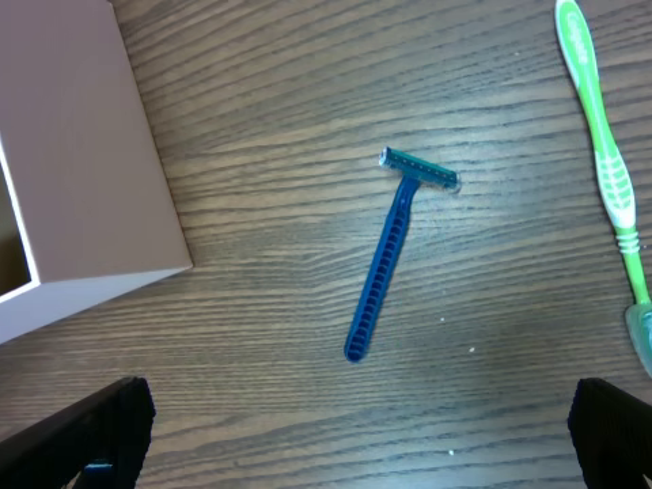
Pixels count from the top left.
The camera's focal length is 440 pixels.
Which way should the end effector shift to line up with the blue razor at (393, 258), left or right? That's right.
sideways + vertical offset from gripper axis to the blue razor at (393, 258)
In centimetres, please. Move the gripper 2 cm right and 4 cm down.
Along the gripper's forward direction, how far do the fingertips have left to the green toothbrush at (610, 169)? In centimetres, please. It's 13 cm.
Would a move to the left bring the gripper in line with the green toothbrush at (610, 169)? No
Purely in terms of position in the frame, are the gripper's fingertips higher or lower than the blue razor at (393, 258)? In the frame, the gripper's fingertips appear lower than the blue razor at (393, 258).
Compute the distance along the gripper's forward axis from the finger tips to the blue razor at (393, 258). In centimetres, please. 14 cm in the pointing direction.
